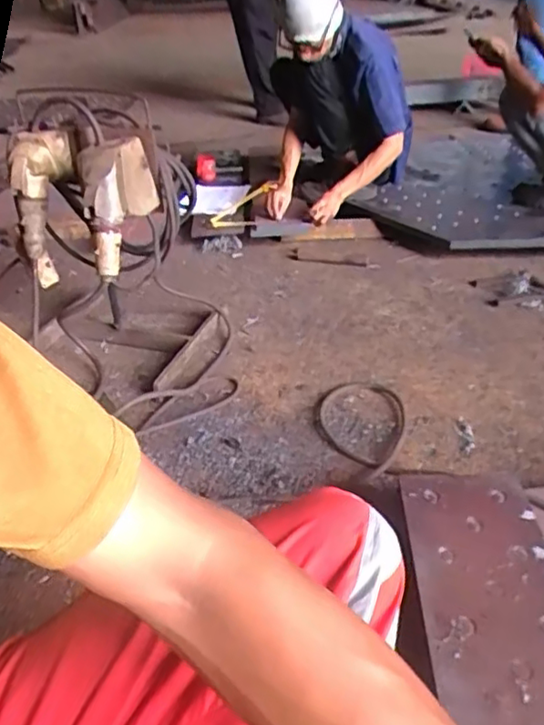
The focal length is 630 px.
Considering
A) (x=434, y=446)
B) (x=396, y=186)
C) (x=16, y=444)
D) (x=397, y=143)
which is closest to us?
(x=16, y=444)

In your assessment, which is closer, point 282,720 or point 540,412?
point 282,720

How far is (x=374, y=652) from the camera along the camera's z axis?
12.54 inches

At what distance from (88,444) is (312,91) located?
202.8 centimetres

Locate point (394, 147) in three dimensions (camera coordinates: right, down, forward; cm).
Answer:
(38.5, -68.0, 197.3)

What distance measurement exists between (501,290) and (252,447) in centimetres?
92.9

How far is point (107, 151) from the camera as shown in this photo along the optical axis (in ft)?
4.059

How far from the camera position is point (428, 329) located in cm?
161.1

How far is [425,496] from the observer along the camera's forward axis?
37.03 inches

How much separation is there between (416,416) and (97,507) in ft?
3.558

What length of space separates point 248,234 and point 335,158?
0.439 meters

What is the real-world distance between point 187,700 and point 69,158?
3.847ft

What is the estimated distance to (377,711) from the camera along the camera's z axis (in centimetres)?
30.0

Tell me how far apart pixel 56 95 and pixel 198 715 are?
1205 millimetres

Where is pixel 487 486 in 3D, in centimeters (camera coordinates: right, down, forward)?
(32.8, 19.0, 96.2)

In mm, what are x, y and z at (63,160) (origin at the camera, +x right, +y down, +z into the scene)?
(-441, -427, 1323)

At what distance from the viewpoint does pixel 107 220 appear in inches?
48.54

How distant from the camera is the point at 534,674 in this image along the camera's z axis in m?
0.704

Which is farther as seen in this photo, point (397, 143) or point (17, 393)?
point (397, 143)

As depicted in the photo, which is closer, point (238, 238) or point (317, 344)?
point (317, 344)

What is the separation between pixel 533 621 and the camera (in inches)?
30.22

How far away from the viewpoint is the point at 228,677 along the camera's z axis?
1.060 feet

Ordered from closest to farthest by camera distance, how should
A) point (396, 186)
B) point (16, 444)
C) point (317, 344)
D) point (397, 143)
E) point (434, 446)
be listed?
point (16, 444) < point (434, 446) < point (317, 344) < point (397, 143) < point (396, 186)
